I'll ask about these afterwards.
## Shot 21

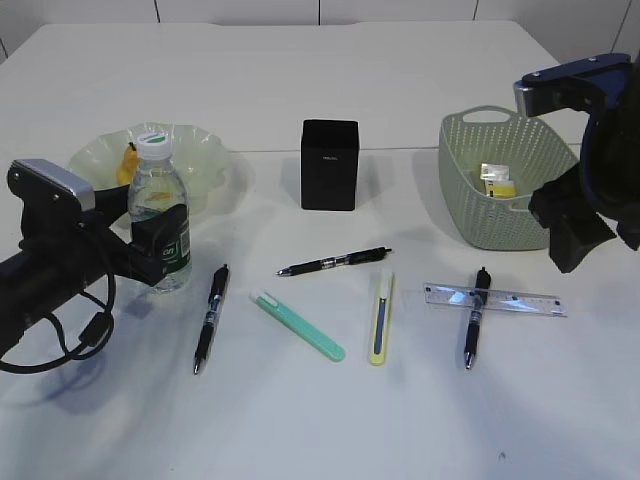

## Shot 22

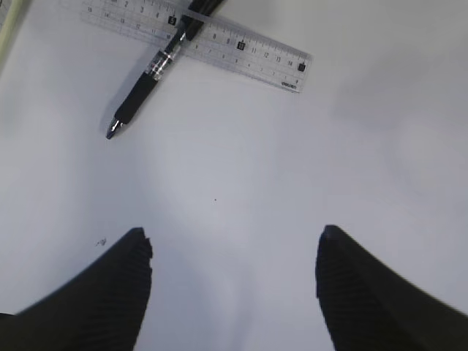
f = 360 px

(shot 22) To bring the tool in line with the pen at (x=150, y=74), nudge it left.
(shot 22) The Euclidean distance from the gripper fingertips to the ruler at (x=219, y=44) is 175 mm.
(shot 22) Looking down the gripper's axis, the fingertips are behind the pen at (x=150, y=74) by 153 mm.
